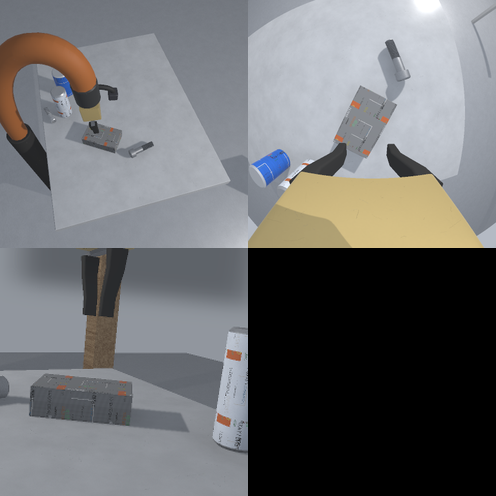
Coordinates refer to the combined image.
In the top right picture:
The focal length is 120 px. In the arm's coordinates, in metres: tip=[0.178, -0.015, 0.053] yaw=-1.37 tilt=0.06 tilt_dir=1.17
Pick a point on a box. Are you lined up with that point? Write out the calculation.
Box: at (364, 122)
Where the gripper would land: (369, 131)
Error right in the image ≈ -0.009 m
Error up in the image ≈ 0.017 m
Image right, in the arm's axes = (cos(yaw), sin(yaw)) = (cos(-1.37), sin(-1.37)) = (0.199, -0.980)
Image up, in the arm's axes = (-sin(yaw), cos(yaw)) = (0.980, 0.199)
Move = error right × image right + error up × image up = -0.009 × (0.199, -0.980) + 0.017 × (0.980, 0.199) = (0.015, 0.012) m
Target = tip + move = (0.178, -0.015) + (0.015, 0.012) = (0.193, -0.003) m
Distance to move = √(0.015² + 0.012²) = 0.019 m
Lined up (within 0.02 m)? 0.019 < 0.02, so yes
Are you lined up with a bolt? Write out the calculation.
Bolt: at (397, 61)
Where the gripper would land: (369, 131)
Error right in the image ≈ 0.054 m
Error up in the image ≈ 0.138 m
Image right, in the arm's axes = (cos(yaw), sin(yaw)) = (cos(-1.37), sin(-1.37)) = (0.199, -0.980)
Image up, in the arm's axes = (-sin(yaw), cos(yaw)) = (0.980, 0.199)
Move = error right × image right + error up × image up = 0.054 × (0.199, -0.980) + 0.138 × (0.980, 0.199) = (0.146, -0.025) m
Target = tip + move = (0.178, -0.015) + (0.146, -0.025) = (0.324, -0.040) m
Distance to move = √(0.146² + (-0.025)²) = 0.148 m
Lined up (within 0.02 m)? 0.148 ≥ 0.02, so no
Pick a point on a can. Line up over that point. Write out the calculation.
Can: at (269, 167)
Where the gripper would land: (369, 131)
Error right in the image ≈ -0.236 m
Error up in the image ≈ -0.099 m
Image right, in the arm's axes = (cos(yaw), sin(yaw)) = (cos(-1.37), sin(-1.37)) = (0.199, -0.980)
Image up, in the arm's axes = (-sin(yaw), cos(yaw)) = (0.980, 0.199)
Move = error right × image right + error up × image up = -0.236 × (0.199, -0.980) + (-0.099) × (0.980, 0.199) = (-0.144, 0.212) m
Target = tip + move = (0.178, -0.015) + (-0.144, 0.212) = (0.034, 0.197) m
Distance to move = √((-0.144)² + 0.212²) = 0.256 m
Lined up to begin with (within 0.02 m)? 0.256 ≥ 0.02, so no
